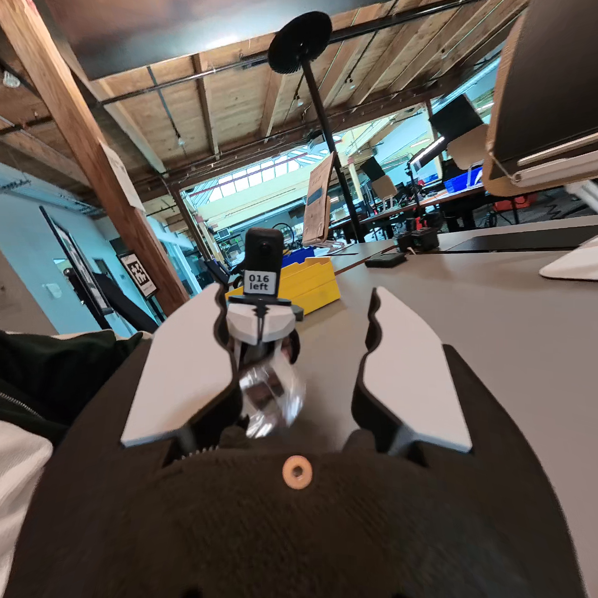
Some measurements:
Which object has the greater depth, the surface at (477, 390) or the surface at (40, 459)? surface at (40, 459)
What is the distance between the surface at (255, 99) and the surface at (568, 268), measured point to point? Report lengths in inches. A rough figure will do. 224
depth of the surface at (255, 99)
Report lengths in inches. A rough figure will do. 181
